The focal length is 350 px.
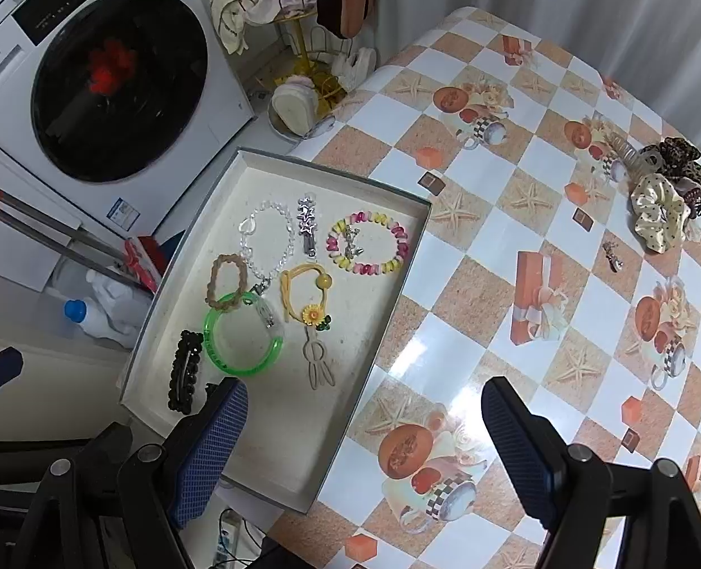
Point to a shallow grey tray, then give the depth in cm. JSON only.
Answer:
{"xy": [272, 492], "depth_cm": 25.7}

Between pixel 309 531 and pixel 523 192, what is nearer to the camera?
pixel 309 531

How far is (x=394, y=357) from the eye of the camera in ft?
0.985

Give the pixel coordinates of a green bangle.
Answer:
(238,369)

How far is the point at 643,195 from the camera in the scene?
29.6 cm

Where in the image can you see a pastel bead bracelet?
(401, 245)

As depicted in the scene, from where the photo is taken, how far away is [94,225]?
0.769m

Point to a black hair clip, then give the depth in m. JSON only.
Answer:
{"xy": [185, 380], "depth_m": 0.297}

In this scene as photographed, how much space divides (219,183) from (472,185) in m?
0.265

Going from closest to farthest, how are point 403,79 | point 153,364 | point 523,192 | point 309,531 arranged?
1. point 309,531
2. point 153,364
3. point 523,192
4. point 403,79

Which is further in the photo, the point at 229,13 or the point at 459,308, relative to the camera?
the point at 229,13

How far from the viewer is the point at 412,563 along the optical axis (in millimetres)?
240

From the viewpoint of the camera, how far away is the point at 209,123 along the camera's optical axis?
36.41 inches

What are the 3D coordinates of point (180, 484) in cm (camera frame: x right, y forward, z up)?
(-4.2, 6.7, -4.9)

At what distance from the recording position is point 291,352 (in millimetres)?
303

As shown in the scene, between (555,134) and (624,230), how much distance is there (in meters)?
0.149

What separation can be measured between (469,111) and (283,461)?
17.16 inches

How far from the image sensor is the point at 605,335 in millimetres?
282

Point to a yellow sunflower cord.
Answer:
(311, 314)

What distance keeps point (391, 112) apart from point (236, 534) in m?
1.025

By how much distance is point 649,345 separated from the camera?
0.271 metres

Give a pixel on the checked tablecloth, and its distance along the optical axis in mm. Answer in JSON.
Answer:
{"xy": [485, 256], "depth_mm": 318}

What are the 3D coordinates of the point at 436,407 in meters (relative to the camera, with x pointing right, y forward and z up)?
(0.075, 0.284, -0.108)
